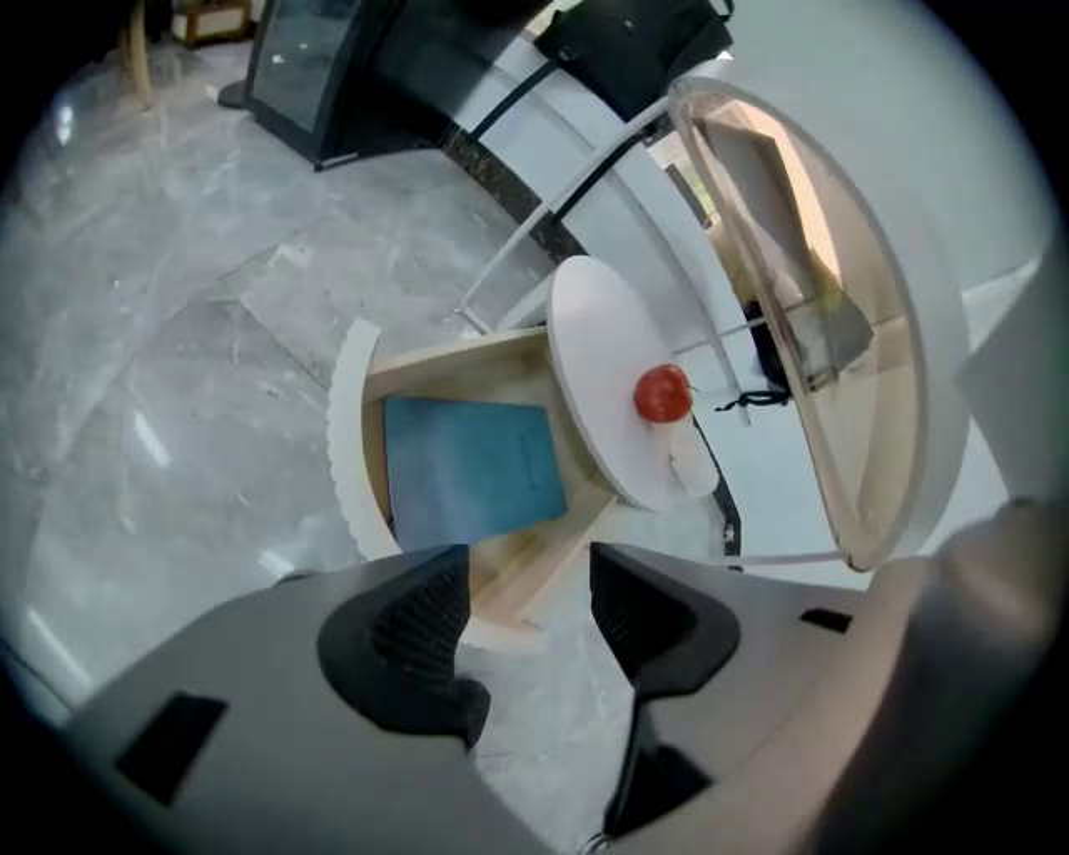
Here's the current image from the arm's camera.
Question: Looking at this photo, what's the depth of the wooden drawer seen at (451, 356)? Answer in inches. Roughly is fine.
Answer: It's roughly 9in from the lens.

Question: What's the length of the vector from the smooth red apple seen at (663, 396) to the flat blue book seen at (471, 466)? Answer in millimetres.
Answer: Estimated: 256mm.

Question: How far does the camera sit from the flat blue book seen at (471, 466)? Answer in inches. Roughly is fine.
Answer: That's 11in.

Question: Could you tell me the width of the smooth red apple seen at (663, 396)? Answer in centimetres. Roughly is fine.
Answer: That'd be about 7cm.

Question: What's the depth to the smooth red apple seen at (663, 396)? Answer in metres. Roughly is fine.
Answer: The smooth red apple seen at (663, 396) sits about 0.31m away.

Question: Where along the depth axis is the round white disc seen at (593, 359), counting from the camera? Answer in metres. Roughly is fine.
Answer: I'd estimate 0.30m.

